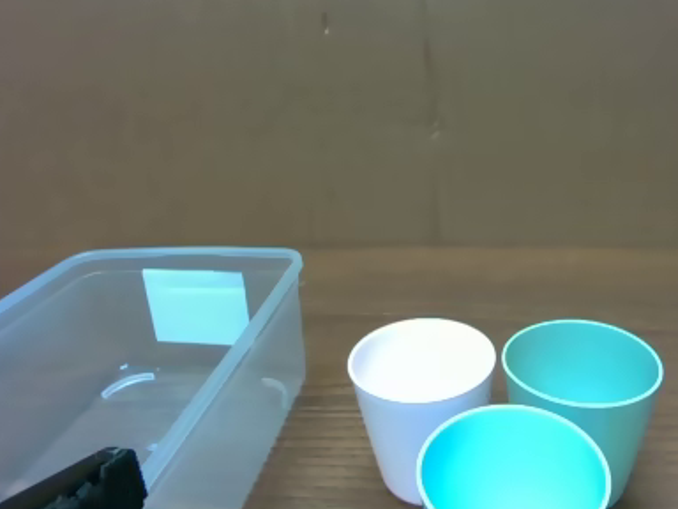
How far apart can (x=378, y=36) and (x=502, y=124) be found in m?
0.15

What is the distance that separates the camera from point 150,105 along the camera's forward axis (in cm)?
66.8

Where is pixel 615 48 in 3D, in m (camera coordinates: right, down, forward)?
(0.252, -0.188, 0.499)

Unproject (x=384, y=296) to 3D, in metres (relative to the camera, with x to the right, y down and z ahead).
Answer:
(0.045, 0.040, 0.547)

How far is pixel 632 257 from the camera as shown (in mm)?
552

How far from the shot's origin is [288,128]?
2.067 ft

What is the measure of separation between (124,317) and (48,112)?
369mm

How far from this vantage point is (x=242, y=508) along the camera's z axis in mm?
334

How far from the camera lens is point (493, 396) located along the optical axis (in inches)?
14.35

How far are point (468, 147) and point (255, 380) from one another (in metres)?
0.35

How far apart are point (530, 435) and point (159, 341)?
1.028 feet

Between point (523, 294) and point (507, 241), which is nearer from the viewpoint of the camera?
point (523, 294)

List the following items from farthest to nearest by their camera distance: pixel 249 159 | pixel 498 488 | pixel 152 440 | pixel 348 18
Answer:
pixel 249 159 > pixel 348 18 > pixel 152 440 > pixel 498 488

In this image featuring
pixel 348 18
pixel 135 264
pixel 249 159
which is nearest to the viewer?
pixel 135 264

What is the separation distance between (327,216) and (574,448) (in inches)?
18.23

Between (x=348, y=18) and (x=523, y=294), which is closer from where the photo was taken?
(x=523, y=294)

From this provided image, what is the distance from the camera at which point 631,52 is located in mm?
496

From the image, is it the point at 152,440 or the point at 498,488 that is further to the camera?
the point at 152,440

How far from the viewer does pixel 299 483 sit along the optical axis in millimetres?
344

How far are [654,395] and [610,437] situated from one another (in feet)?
0.09

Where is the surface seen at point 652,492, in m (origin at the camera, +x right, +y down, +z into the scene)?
(0.173, 0.132, 0.294)

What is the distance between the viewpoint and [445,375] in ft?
1.08

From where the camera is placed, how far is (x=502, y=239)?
60.9 cm
